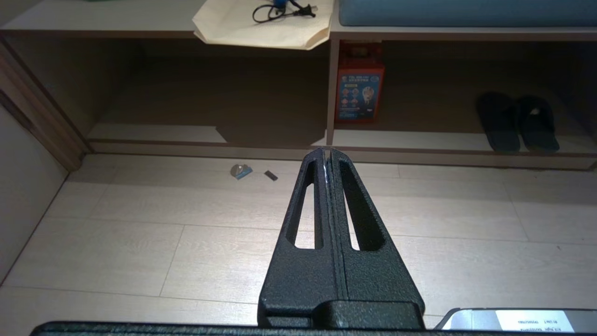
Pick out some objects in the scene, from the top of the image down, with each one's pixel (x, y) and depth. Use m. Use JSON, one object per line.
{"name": "beige paper bag", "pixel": [231, 22], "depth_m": 0.686}
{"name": "red box", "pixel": [361, 71], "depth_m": 0.857}
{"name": "dark slipper", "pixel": [497, 112], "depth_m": 0.963}
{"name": "dark slipper", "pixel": [536, 125], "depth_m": 0.925}
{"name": "small silver blue object", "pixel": [239, 171], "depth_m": 0.975}
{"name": "silver device with label", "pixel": [528, 320], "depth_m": 0.443}

